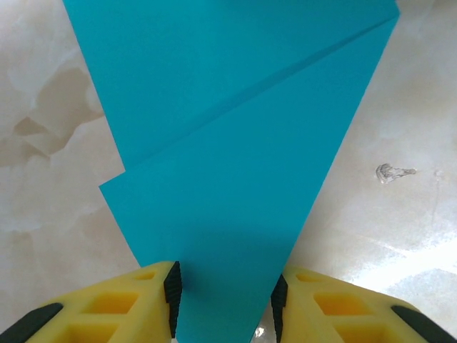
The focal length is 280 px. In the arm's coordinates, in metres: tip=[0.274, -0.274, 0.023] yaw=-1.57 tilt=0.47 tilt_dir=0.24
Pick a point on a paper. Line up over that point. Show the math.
Paper: pixel (219, 203)
Where the gripper would land: (226, 276)
Offset right in the image ~ -0.002 m
Offset up in the image ~ 0.025 m
Image right, in the arm's axes = (cos(yaw), sin(yaw)) = (cos(-1.57), sin(-1.57)) = (0.001, -1.000)
Image up, in the arm's axes = (-sin(yaw), cos(yaw)) = (1.000, 0.001)
Move = offset right * image right + offset up * image up = -0.002 * (0.001, -1.000) + 0.025 * (1.000, 0.001) = (0.025, 0.002) m
New position = tip + move = (0.274, -0.274) + (0.025, 0.002) = (0.299, -0.272) m
Length of the move = sqrt(0.025**2 + 0.002**2) = 0.025 m
Lined up before moving (within 0.02 m)? 0.025 >= 0.02, so no
